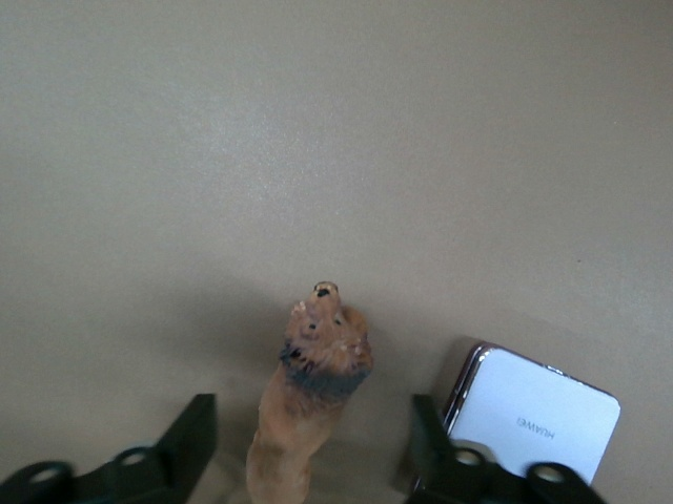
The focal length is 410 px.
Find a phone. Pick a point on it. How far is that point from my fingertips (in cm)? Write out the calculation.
Where the fingertips would meet: pixel (314, 410), depth ≈ 16.4 cm
Phone: pixel (512, 404), depth ≈ 17.5 cm
Forward = object depth - fingertip depth = 17.5 - 16.4 = 1.1 cm
Right of the fingertips ≈ 8.5 cm
Down from the fingertips ≈ 0.2 cm
Straight-line distance = √(forward² + right² + down²) = √(1.1² + 8.5² + 0.2²) = 8.6 cm
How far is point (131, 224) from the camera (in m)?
0.185
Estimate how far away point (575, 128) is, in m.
0.194
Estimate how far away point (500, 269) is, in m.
0.194
